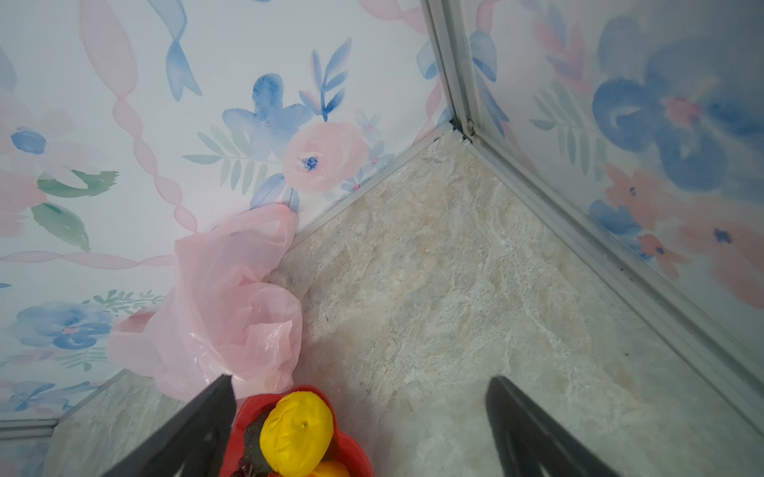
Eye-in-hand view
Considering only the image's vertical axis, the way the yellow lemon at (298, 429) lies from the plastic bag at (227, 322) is down.
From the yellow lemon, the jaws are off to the right as seen in the photo.
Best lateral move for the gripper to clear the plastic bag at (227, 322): right.
